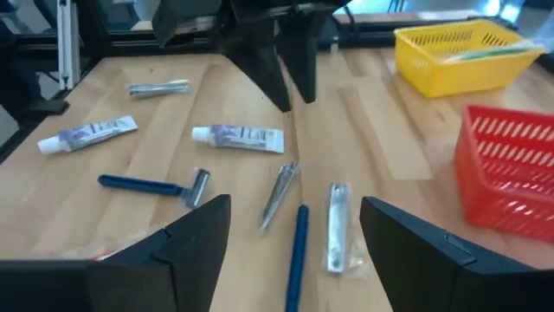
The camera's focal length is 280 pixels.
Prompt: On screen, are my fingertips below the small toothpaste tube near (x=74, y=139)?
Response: yes

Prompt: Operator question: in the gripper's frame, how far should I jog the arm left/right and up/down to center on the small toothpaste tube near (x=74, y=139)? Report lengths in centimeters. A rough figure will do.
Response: 24 cm left; 4 cm down

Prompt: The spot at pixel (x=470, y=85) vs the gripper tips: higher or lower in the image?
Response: higher

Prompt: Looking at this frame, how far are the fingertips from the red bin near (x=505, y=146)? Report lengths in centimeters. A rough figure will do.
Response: 28 cm

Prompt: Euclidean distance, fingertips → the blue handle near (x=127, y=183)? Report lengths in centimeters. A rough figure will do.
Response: 22 cm

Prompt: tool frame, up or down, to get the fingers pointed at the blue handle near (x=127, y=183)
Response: down

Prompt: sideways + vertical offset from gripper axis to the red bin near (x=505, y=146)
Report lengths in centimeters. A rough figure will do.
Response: 22 cm right; 3 cm down

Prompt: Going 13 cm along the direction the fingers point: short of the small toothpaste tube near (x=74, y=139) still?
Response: yes

